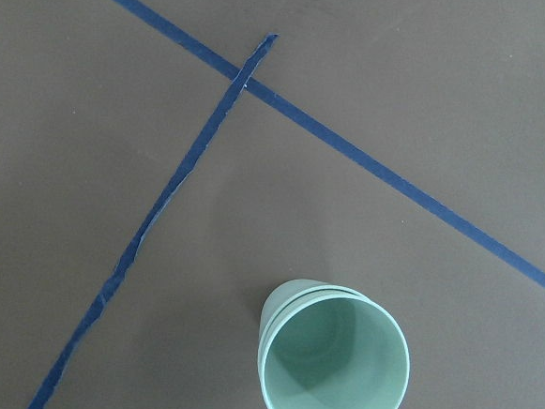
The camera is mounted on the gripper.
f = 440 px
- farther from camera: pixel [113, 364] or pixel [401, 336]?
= pixel [113, 364]
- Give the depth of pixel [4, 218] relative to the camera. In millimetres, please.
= 296
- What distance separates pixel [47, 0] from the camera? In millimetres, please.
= 299
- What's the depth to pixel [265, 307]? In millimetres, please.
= 307
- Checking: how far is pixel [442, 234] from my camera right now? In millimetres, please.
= 330
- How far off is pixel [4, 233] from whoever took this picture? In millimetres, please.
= 295
